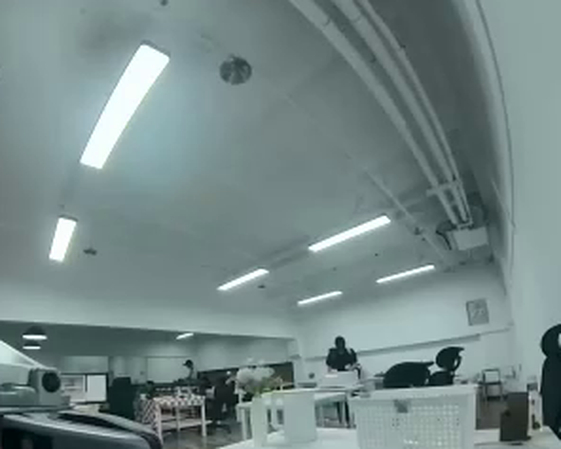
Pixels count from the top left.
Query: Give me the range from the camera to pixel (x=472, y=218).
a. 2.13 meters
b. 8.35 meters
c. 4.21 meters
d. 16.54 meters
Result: c
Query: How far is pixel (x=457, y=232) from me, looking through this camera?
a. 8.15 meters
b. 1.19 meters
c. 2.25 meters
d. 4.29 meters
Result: d
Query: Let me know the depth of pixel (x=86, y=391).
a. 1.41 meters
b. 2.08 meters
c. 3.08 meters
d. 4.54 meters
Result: c
